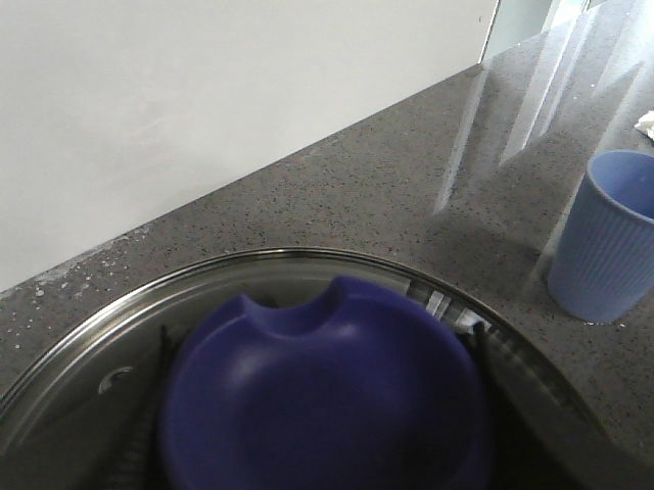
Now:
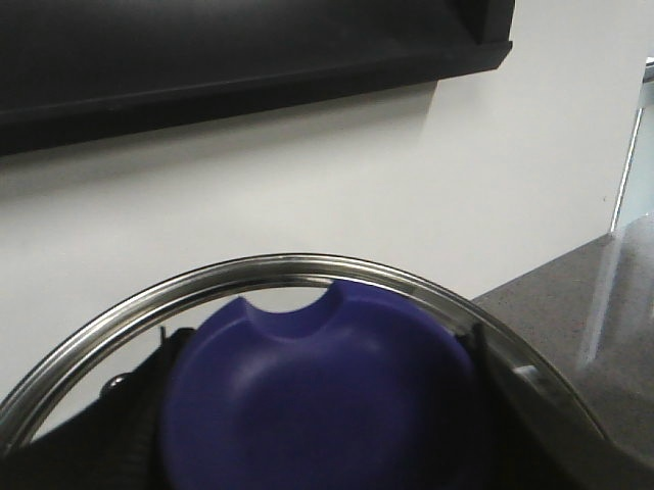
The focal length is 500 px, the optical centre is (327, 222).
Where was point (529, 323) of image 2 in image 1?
[390, 161]
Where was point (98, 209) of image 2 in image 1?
out of view
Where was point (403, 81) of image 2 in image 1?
out of view
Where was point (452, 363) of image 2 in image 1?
on the gripper
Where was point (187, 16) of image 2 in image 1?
out of view
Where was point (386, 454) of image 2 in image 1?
moved
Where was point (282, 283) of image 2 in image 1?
moved
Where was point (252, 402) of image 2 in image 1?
on the gripper
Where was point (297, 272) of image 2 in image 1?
moved
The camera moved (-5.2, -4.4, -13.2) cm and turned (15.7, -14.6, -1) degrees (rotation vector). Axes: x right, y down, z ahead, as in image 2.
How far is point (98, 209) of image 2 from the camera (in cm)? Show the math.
Match in image 1: out of view, so can't triangulate
Depth by eye: about 35.3 cm
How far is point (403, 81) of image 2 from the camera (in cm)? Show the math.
Match in image 1: out of view, so can't triangulate
Depth by eye: about 39.3 cm
